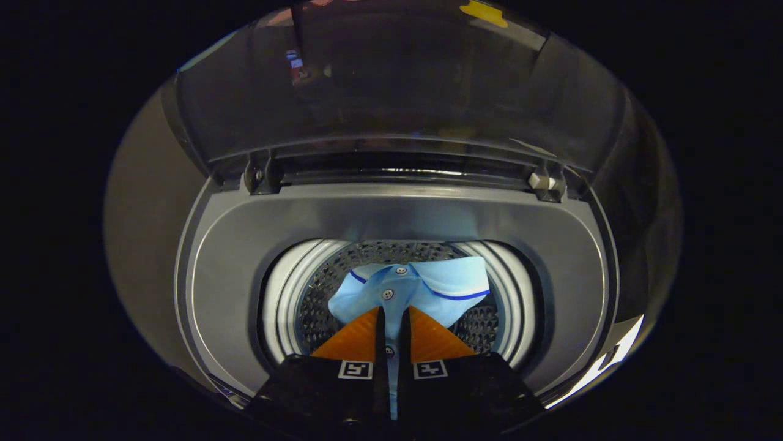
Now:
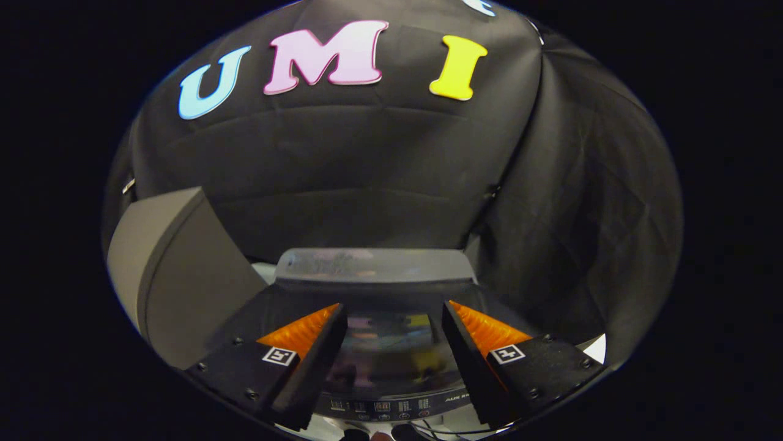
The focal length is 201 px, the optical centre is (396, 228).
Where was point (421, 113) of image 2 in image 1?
out of view
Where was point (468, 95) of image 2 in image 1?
out of view
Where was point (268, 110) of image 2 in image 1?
out of view
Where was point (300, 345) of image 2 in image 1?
on the gripper
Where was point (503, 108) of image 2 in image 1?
out of view
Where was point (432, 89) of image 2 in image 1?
out of view
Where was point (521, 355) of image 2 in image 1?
on the gripper
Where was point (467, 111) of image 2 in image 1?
out of view
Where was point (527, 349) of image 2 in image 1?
on the gripper
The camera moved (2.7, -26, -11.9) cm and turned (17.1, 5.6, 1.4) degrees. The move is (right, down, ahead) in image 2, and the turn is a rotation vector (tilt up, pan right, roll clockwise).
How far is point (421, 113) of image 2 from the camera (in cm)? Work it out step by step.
Match in image 1: out of view, so can't triangulate
Depth ≈ 41.9 cm
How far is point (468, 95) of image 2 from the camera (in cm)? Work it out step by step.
Match in image 1: out of view, so can't triangulate
Depth ≈ 38.4 cm
